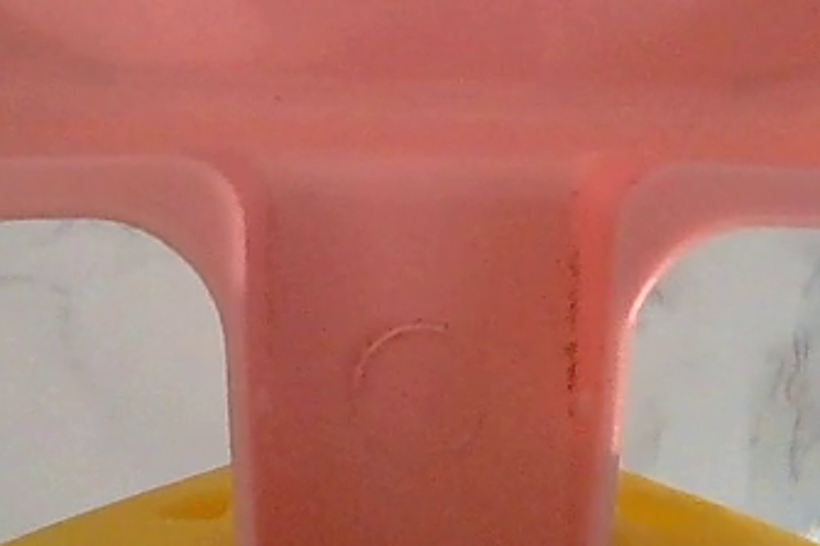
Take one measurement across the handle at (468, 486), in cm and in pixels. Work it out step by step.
Physical size ≈ 2.6 cm
Endpoints: (236, 486), (610, 486)
Size in pixels = 610 − 236 = 374 px
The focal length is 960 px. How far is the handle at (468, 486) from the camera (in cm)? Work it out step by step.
Distance from the camera = focal length × physical size ÷ size in pixels = 960 × 2.6 ÷ 374 = 6.7 cm
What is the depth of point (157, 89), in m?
0.089
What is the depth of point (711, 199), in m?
0.061
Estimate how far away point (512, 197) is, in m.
0.062
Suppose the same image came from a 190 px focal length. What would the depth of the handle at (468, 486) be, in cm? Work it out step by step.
Distance from the camera = focal length × physical size ÷ size in pixels = 190 × 2.6 ÷ 374 = 1.3 cm
